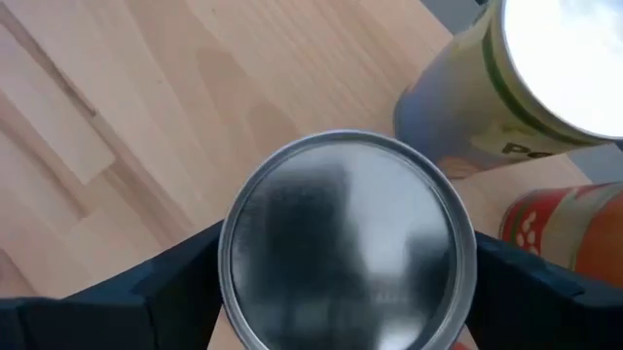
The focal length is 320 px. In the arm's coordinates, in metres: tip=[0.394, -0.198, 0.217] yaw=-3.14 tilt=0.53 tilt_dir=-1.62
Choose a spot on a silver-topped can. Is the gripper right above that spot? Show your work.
Silver-topped can: pixel (347, 255)
Spot straight below the gripper: (341, 231)
Gap right in the image: about -0.002 m
Gap up in the image: about -0.007 m
Image right, in the arm's axes = (cos(yaw), sin(yaw)) = (cos(-3.14), sin(-3.14)) = (-1.000, -0.002)
Image up, in the arm's axes = (-sin(yaw), cos(yaw)) = (0.002, -1.000)
Move = gap right * image right + gap up * image up = -0.002 * (-1.000, -0.002) + (-0.007) * (0.002, -1.000) = (0.002, 0.007) m
Target = tip + move = (0.394, -0.198) + (0.002, 0.007) = (0.396, -0.191) m
Length of the move = sqrt(0.002^2 + 0.007^2) = 0.007 m
Lined up (within 0.02 m)? 0.007 < 0.02, so yes
